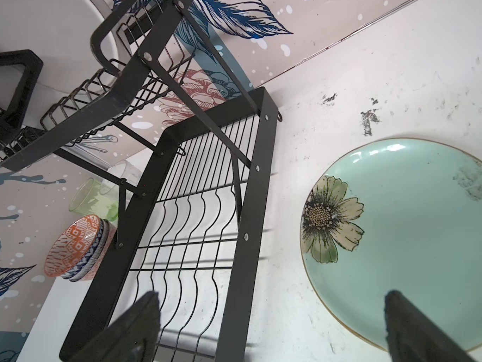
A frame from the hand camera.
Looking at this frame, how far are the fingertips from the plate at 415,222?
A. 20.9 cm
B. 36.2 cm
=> A. 20.9 cm
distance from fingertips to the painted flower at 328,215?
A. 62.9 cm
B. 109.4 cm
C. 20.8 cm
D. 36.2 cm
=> C. 20.8 cm
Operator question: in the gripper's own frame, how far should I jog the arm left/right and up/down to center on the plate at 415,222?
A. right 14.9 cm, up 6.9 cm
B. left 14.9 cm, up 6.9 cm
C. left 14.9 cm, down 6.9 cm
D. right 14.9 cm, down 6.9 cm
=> D. right 14.9 cm, down 6.9 cm
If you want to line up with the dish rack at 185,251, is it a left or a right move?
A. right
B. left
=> B. left
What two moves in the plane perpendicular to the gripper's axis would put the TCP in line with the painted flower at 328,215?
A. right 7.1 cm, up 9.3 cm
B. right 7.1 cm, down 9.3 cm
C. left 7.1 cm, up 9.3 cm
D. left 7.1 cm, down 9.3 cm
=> B. right 7.1 cm, down 9.3 cm
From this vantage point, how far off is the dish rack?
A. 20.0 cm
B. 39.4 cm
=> B. 39.4 cm
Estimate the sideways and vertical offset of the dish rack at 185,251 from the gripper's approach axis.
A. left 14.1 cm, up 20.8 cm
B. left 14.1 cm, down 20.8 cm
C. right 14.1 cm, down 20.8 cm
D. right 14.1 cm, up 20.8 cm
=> B. left 14.1 cm, down 20.8 cm
